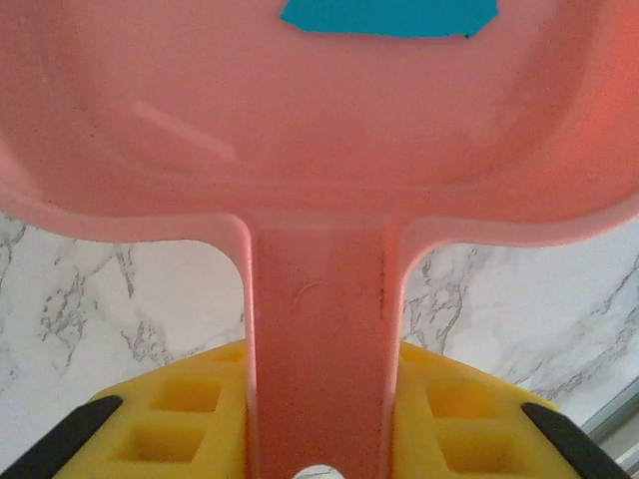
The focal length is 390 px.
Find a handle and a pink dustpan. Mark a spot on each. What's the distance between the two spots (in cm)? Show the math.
Handle: pixel (322, 321), depth ~ 6.6 cm
Pink dustpan: pixel (322, 157), depth ~ 9.2 cm
Offset in the image plane ~ 3.3 cm
Depth offset = 9.2 - 6.6 = 2.6 cm
Straight-line distance = sqrt(offset in the image plane**2 + depth offset**2) = sqrt(3.3**2 + 2.6**2) = 4.2 cm
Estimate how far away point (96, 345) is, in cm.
13.4
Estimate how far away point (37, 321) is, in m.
0.128
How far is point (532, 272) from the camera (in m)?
0.135
